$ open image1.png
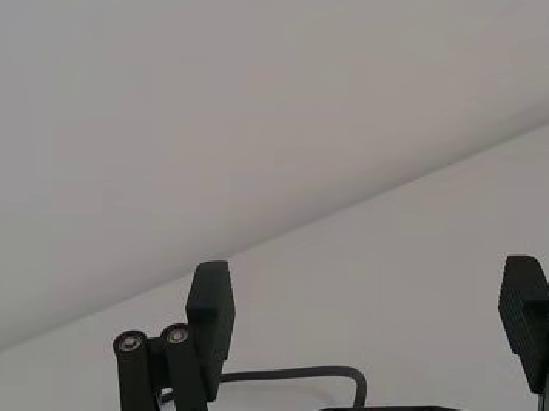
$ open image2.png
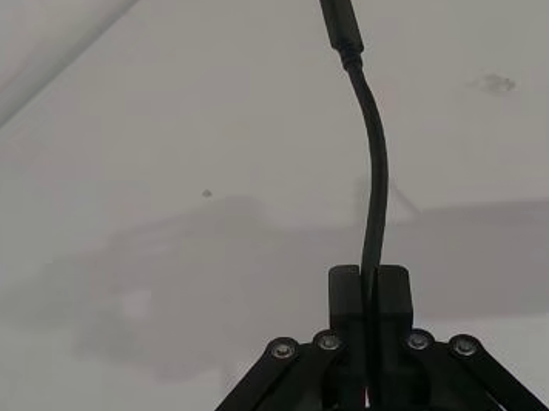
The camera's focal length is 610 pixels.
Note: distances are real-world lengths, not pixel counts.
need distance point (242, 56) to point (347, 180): approximately 6.5 inches
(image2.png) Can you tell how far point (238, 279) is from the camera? approximately 13.1 inches
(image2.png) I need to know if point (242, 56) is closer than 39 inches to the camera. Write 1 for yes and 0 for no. 1
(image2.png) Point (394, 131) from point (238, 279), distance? approximately 5.2 inches
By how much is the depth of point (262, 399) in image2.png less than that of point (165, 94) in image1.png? 10.9 inches
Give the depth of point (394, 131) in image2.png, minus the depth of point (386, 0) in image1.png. -3.3 inches
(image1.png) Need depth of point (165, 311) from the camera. approximately 17.3 inches
